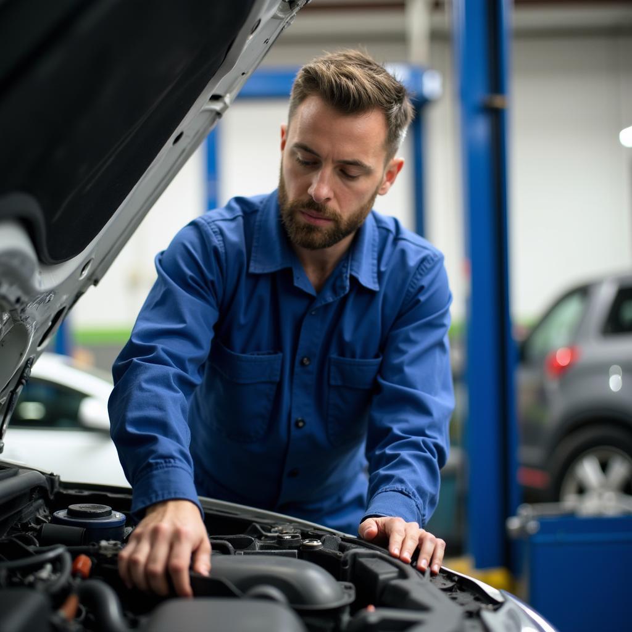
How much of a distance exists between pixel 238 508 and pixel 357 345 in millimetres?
435

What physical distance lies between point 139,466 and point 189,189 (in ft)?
25.5

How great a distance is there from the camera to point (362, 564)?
3.69 ft

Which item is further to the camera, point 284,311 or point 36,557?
point 284,311

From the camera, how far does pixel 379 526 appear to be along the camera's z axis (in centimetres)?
129

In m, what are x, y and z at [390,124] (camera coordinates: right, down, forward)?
(0.16, -0.40, 1.55)

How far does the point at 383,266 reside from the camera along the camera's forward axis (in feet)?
5.54

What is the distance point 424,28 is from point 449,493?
4.49 meters

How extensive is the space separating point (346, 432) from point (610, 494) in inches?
112

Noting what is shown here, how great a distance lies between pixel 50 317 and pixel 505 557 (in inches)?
109

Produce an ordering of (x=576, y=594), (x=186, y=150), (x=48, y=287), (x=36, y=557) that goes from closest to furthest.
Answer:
1. (x=36, y=557)
2. (x=48, y=287)
3. (x=186, y=150)
4. (x=576, y=594)

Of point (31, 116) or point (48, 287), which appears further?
point (48, 287)

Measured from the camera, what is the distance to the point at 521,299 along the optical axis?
886 cm

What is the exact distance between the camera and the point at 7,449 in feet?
10.7

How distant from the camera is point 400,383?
156 cm

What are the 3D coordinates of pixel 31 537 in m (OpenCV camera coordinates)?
(-0.47, 0.36, 1.21)

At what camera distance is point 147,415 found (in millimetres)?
1195

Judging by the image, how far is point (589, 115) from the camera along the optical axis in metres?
9.00

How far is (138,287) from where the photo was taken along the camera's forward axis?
8.41 m

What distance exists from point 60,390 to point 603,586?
8.36ft

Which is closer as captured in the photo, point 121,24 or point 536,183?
point 121,24

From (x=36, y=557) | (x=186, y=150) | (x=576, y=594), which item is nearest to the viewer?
(x=36, y=557)

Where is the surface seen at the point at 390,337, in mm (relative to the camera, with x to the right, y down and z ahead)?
(166, 49, 1646)
